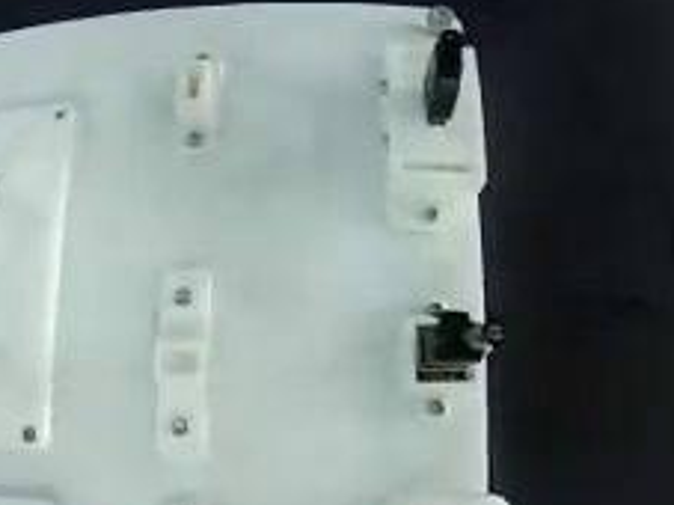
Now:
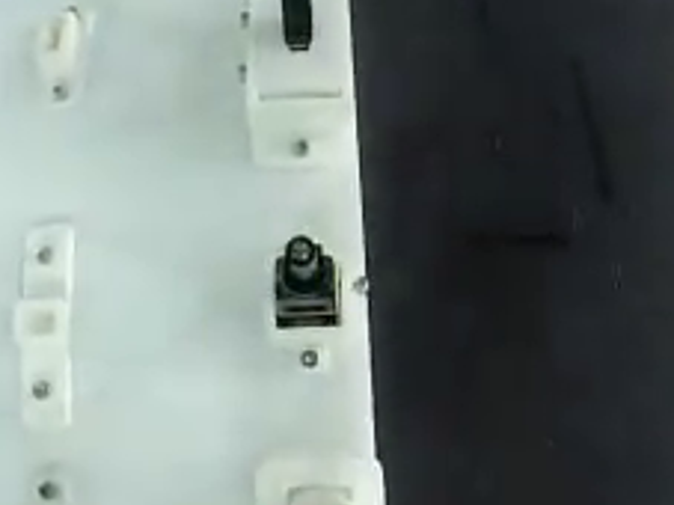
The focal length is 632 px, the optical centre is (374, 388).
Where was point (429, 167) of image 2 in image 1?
[538, 236]
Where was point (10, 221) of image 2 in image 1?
[143, 260]
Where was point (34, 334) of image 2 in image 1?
[173, 372]
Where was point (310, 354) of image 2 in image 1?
[436, 405]
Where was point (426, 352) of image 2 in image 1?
[534, 405]
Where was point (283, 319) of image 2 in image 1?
[424, 374]
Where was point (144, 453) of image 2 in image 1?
[278, 489]
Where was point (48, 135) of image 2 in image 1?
[183, 178]
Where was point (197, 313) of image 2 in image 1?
[334, 362]
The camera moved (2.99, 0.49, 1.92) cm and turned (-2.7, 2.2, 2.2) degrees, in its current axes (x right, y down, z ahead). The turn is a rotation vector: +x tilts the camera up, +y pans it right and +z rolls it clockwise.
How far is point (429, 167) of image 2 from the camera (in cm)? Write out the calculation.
Match in image 1: (538, 236)
Lens distortion: too large to triangulate
Depth: about 19.2 cm
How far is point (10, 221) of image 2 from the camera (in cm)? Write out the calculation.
Match in image 1: (143, 260)
Lens distortion: too large to triangulate
Depth: about 16.6 cm
